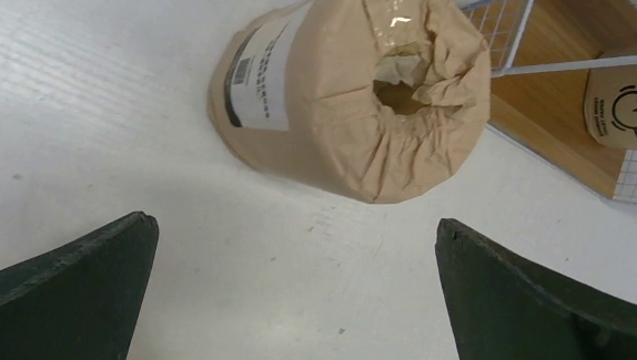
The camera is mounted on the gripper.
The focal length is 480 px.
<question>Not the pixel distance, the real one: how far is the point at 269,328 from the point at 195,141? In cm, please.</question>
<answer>approx. 13.9 cm</answer>
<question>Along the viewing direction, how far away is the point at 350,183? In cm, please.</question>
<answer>approx. 21.4 cm</answer>
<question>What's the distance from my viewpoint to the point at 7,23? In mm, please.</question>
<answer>approx. 234 mm</answer>
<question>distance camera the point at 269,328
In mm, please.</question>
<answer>approx. 332 mm</answer>
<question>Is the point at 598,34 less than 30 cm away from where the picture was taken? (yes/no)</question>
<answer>no</answer>
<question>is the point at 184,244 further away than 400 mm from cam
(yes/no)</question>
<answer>no</answer>
